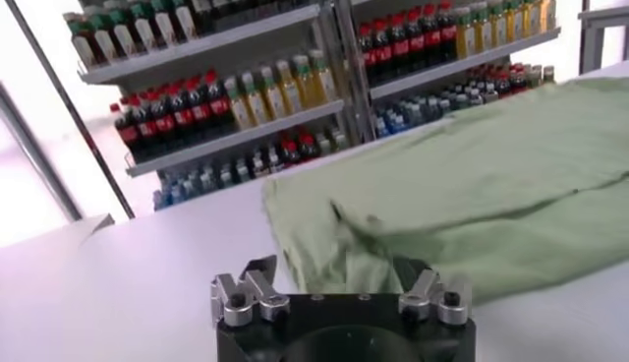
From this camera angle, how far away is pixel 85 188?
6.360 ft

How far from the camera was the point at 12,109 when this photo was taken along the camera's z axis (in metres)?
1.709

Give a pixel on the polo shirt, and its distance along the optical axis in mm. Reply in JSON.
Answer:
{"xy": [471, 186], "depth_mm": 350}

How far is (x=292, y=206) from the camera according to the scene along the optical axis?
41.8cm

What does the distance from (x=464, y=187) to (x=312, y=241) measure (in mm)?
177

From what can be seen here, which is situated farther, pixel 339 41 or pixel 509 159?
pixel 339 41

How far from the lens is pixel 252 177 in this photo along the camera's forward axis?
4.589 feet

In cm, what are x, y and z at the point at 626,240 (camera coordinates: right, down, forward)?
(22.3, 3.9, 23.0)

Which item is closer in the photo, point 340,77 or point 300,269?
point 300,269

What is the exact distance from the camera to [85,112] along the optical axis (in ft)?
5.502

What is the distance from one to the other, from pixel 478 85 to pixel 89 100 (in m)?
1.894

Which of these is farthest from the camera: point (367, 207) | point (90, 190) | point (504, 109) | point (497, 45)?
point (90, 190)

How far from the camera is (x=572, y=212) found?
0.276 meters

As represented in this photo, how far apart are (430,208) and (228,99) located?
3.582 feet

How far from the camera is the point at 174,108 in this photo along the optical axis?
1226mm

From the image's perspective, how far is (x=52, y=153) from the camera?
72.33 inches

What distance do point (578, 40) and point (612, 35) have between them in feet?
0.863

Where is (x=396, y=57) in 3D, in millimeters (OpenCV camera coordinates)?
(332, -521, 1310)
